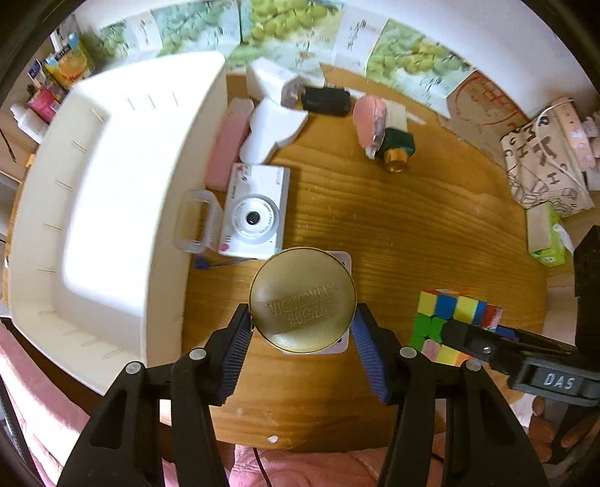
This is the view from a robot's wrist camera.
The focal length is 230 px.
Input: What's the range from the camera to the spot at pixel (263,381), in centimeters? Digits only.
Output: 19.8
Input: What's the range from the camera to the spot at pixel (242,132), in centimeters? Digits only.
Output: 20.8
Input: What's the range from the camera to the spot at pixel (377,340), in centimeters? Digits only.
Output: 8.1
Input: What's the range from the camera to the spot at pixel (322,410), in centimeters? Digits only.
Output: 20.0
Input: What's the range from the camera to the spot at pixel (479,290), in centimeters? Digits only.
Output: 24.4
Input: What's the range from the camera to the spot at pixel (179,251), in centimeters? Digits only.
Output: 16.7
